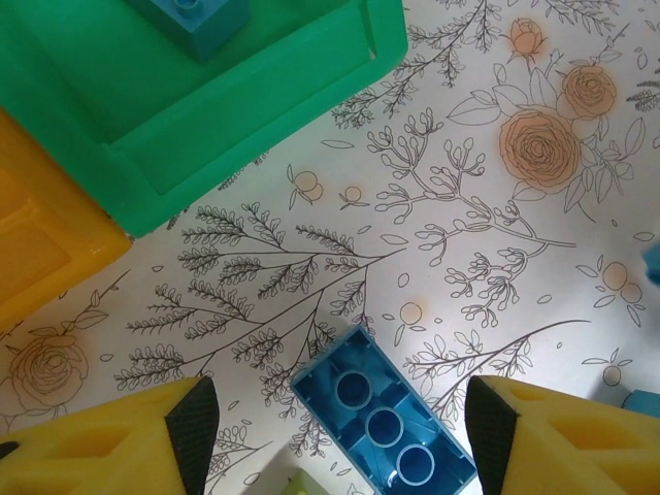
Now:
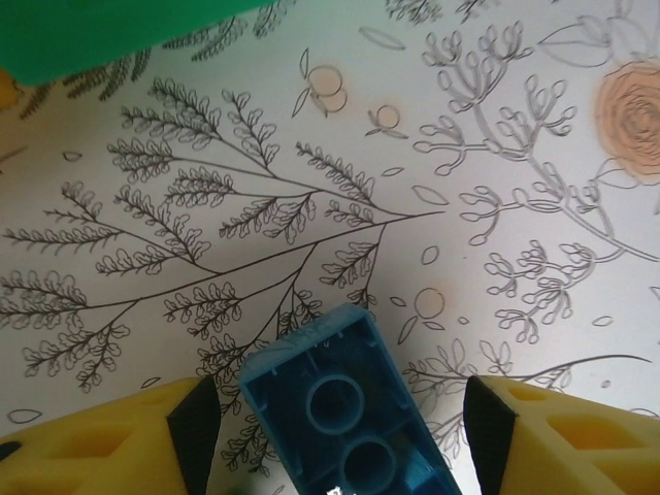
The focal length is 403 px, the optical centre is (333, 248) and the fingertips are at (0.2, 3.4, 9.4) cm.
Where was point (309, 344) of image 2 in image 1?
[328, 354]
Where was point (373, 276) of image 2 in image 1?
[367, 303]
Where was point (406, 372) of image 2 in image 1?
[405, 365]
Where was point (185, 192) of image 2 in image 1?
[231, 275]
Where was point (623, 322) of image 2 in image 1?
[560, 296]
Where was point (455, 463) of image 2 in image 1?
[456, 424]
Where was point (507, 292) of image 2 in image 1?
[466, 293]
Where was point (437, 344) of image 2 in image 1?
[423, 341]
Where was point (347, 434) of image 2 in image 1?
[366, 410]
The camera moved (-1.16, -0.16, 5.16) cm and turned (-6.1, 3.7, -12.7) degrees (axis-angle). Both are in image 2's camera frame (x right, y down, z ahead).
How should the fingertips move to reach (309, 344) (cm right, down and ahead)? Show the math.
Same point in image 1: (328, 354)
Lens distortion: small
With the camera's turn undone = (328, 354) rotated by (6.1, -3.7, 12.7) degrees = (284, 303)
Disparity in y = 303 - 344 = -41 px
Pixels from centre = 303 - 248 = 55 px
Depth = (focal length · move down - pixels from centre · move ahead) / disparity = (403 · (-0.16) - 55 · 5.16) / (-41) = (-64.48 - 283.8) / (-41) = -348.28 / (-41) = 8.5 cm
Right of the camera = (x - centre x) · depth / focal length = (309 - 333) · 8.5 / 403 = -0.5 cm
Down from the camera = (y - centre y) · depth / focal length = (344 - 248) · 8.5 / 403 = 2.0 cm
Offset = (right, down, depth) - fingertips = (-0.5, 2.0, 8.5) - (0.2, 3.4, 9.4) = (-0.7, -1.4, -0.9) cm
Would closing now pinch that exact spot? maybe
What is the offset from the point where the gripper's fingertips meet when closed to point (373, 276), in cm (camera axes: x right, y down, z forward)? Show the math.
Same point in image 1: (367, 303)
Lens distortion: small
With the camera's turn undone = (367, 303) rotated by (6.1, -3.7, 12.7) degrees = (333, 263)
Disparity in x = 333 - 373 = -40 px
Pixels from centre = 333 - 333 = 0 px
Depth = (focal length · move right - pixels from centre · move ahead) / disparity = (403 · (-1.16) - 0 · 5.16) / (-40) = (-467.48 - 0) / (-40) = -467.48 / (-40) = 11.7 cm
Right of the camera = (x - centre x) · depth / focal length = (373 - 333) · 11.7 / 403 = 1.2 cm
Down from the camera = (y - centre y) · depth / focal length = (276 - 248) · 11.7 / 403 = 0.8 cm
Offset = (right, down, depth) - fingertips = (1.2, 0.8, 11.7) - (0.2, 3.4, 9.4) = (1.0, -2.6, 2.3) cm
Would closing now pinch that exact spot? no
